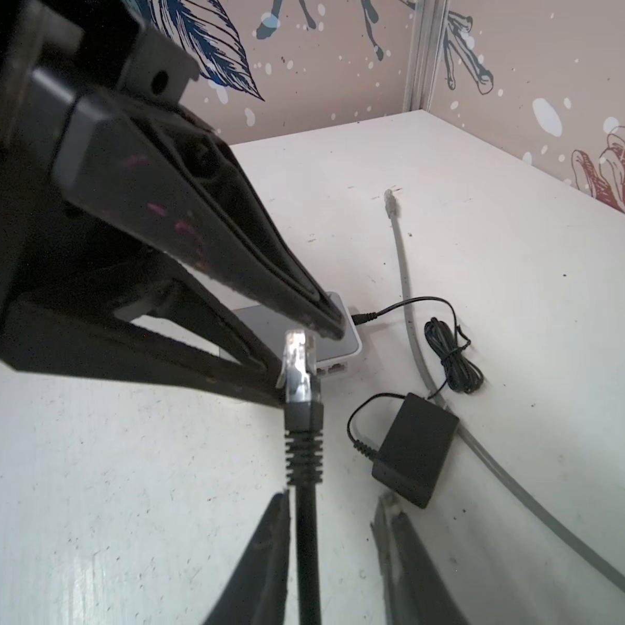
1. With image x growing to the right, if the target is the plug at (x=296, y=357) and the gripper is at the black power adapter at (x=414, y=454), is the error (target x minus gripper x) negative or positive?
negative
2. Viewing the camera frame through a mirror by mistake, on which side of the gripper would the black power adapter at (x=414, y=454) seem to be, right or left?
left
